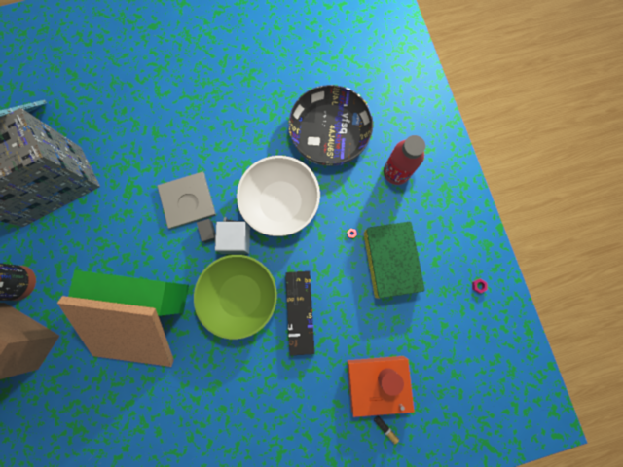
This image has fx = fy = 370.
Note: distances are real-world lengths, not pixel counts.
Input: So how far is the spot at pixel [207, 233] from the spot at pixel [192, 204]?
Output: 6 cm
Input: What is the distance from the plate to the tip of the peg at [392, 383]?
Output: 3 cm
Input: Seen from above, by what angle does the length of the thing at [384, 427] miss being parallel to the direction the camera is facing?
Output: 43°
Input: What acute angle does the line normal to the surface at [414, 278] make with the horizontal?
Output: 90°
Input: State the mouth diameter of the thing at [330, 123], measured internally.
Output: 13 cm
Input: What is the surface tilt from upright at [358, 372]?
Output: 90°
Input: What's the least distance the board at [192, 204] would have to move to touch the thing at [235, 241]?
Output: 2 cm
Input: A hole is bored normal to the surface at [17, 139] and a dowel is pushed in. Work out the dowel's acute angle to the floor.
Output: 90°
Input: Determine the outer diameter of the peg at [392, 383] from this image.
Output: 3 cm
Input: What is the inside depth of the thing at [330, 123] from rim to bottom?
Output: 3 cm
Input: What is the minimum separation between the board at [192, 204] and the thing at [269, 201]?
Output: 5 cm
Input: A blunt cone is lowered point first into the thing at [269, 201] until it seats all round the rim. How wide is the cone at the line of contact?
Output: 12 cm
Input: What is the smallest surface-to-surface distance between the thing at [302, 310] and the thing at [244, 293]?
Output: 2 cm
